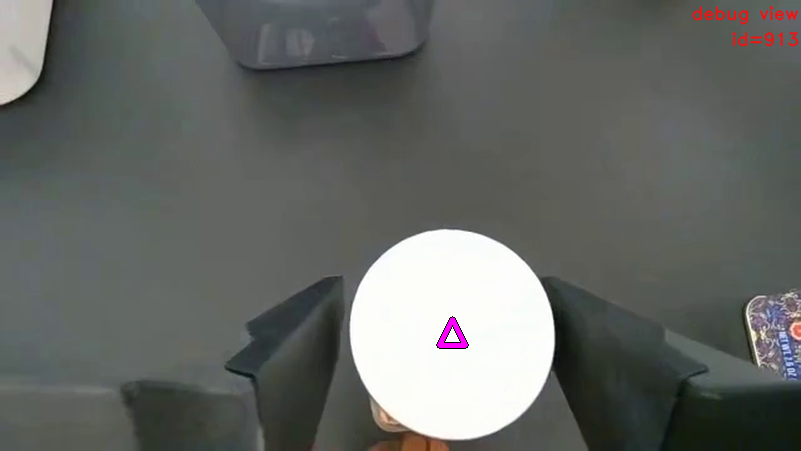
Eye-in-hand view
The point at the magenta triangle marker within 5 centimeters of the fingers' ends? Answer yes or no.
yes
